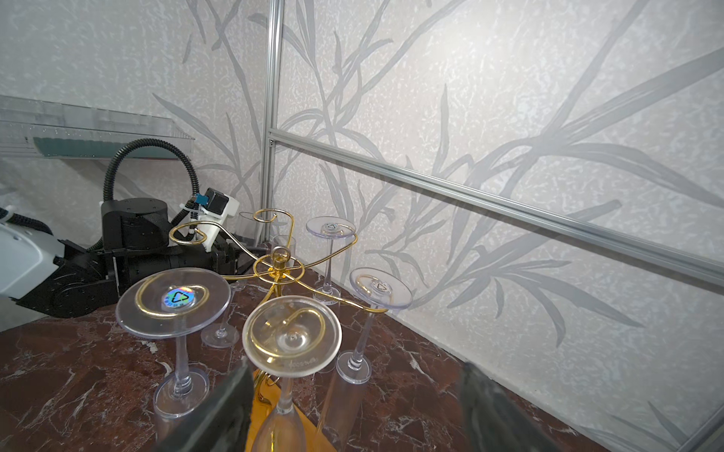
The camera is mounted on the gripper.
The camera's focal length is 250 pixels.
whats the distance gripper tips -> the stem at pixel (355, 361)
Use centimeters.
The stem at pixel (355, 361) is 23.8 cm away.

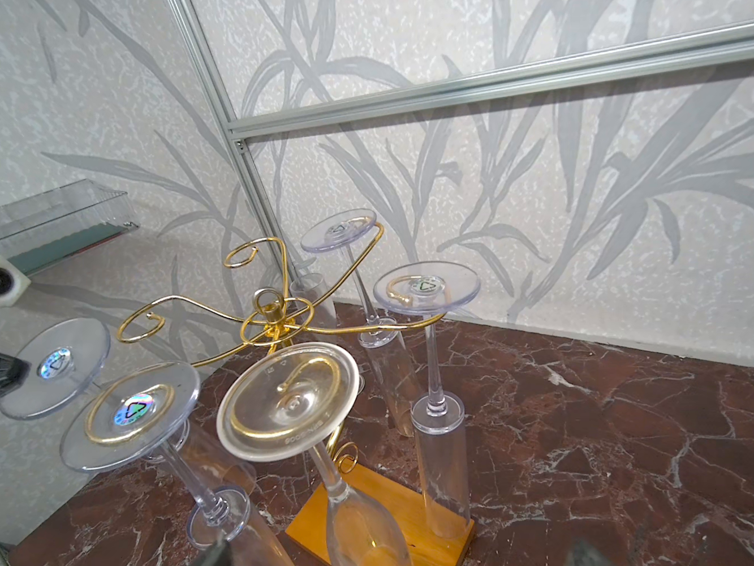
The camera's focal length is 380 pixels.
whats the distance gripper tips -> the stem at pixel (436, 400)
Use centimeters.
The stem at pixel (436, 400) is 22.0 cm away.

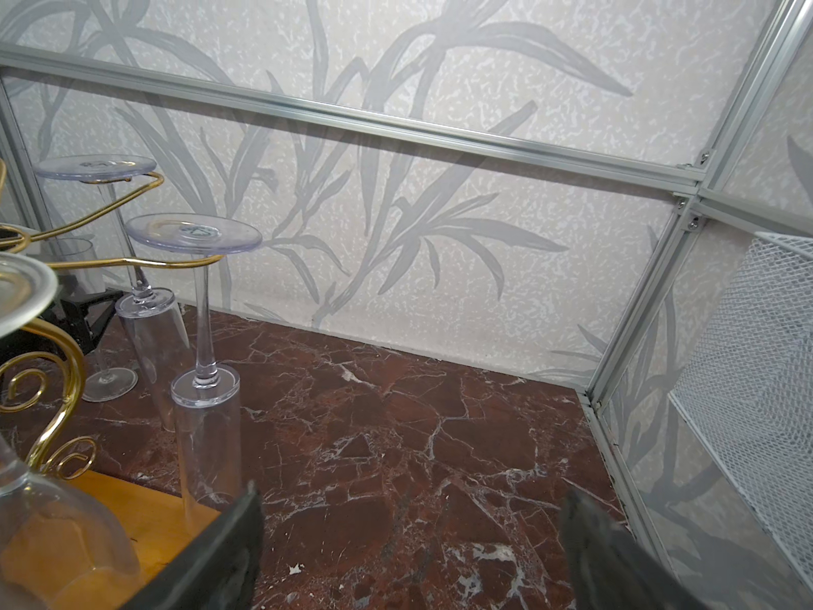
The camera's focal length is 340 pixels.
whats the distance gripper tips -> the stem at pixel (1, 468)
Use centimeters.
The stem at pixel (1, 468) is 17.4 cm away.

